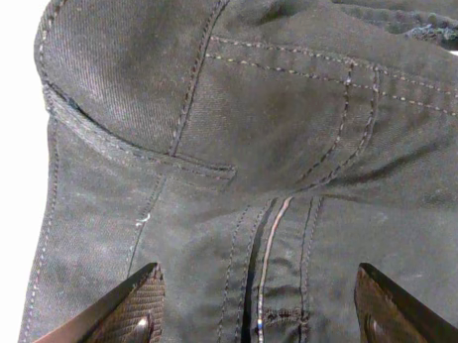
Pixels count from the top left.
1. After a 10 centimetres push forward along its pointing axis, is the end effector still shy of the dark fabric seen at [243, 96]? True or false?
false
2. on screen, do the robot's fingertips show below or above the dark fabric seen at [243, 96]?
below
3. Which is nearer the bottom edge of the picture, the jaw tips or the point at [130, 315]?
the point at [130, 315]
